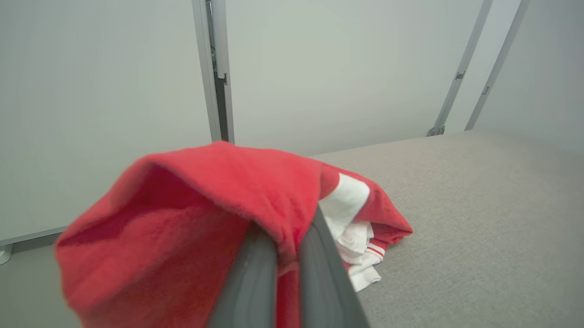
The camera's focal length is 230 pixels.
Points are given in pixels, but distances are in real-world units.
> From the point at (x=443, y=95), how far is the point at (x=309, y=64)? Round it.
roughly 77 cm
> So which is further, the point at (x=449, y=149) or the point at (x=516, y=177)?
the point at (x=449, y=149)
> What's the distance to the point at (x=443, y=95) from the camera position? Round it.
roughly 107 cm
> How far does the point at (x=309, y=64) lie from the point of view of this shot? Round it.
roughly 72 cm
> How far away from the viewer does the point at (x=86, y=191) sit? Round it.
roughly 64 cm
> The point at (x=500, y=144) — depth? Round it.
roughly 64 cm
